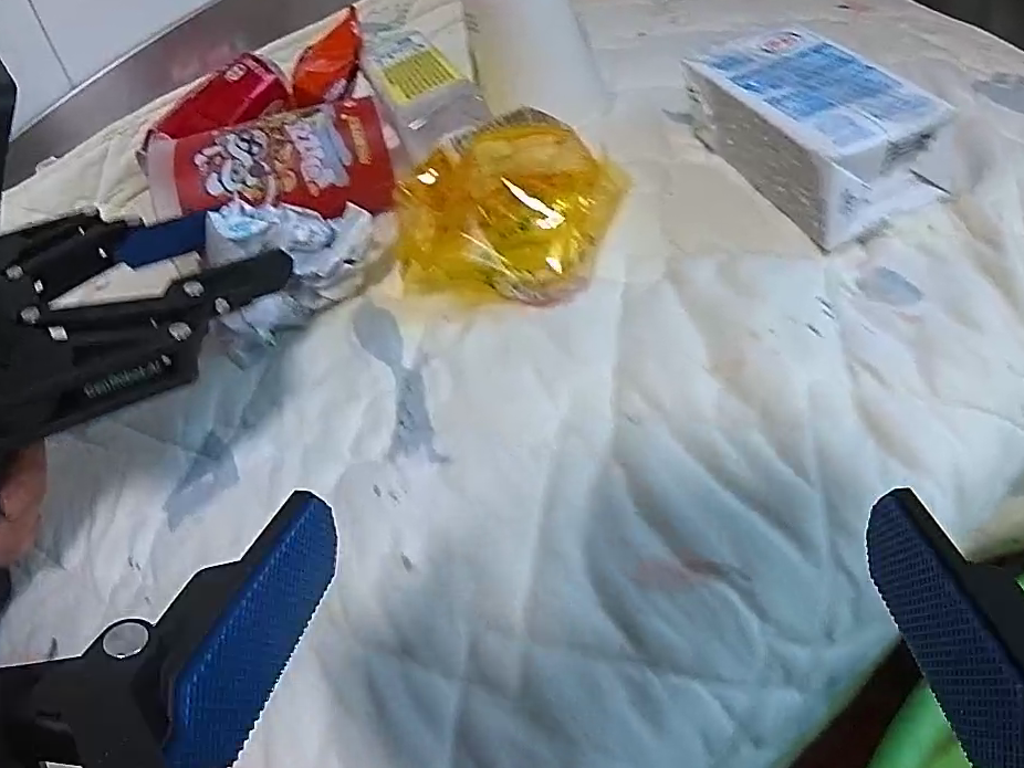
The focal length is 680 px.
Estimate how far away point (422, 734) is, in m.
0.147
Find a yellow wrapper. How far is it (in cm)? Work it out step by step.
Position in the image: (509, 212)
Edges: (397, 193), (613, 215)
Span in the image = √((613 - 397)² + (215 - 193)²) = 217 px
Actual span ≈ 8.5 cm
Depth = focal length × actual span / span in the image = 680 × 8.5 / 217 = 26.6 cm
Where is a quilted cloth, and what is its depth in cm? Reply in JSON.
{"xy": [601, 601], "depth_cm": 16.6}
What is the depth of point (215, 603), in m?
0.076
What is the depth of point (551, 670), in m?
0.155
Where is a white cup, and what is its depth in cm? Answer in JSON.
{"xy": [528, 38], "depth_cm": 31.0}
